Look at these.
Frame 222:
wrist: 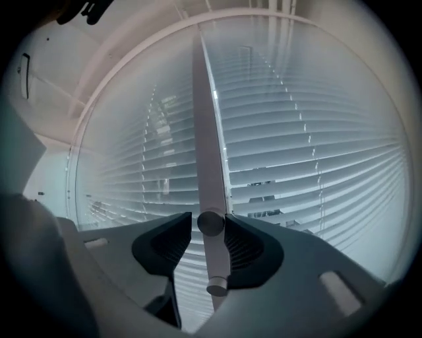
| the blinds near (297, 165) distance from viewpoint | 4.8 inches |
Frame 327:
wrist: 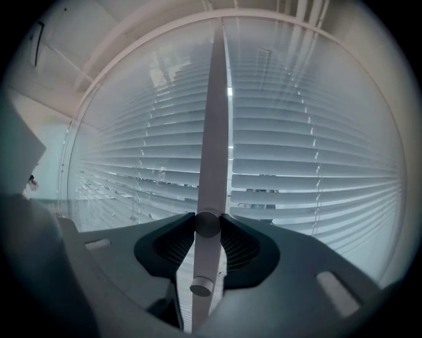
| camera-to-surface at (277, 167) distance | 5.0 inches |
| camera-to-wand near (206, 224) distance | 3.9 inches |
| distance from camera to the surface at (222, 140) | 4.6 inches |
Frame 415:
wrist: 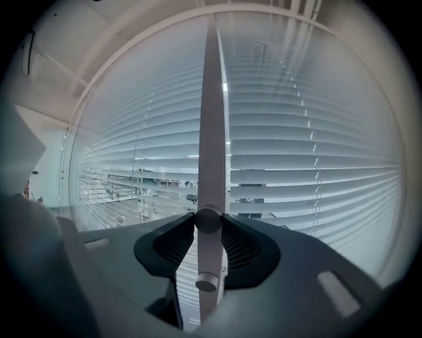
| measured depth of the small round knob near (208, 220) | 4.0 inches |
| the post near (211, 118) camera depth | 4.7 inches |
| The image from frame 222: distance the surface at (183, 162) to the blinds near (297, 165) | 7.5 inches |
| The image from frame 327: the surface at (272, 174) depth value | 5.1 inches |
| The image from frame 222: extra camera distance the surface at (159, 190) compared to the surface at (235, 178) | 1.8 inches |
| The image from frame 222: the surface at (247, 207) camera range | 5.3 inches |
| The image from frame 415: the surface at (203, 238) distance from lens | 4.1 inches |
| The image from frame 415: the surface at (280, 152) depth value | 5.1 inches |
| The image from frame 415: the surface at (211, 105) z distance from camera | 4.7 inches |
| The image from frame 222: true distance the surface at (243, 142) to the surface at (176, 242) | 6.1 inches |
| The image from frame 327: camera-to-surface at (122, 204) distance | 7.6 inches |
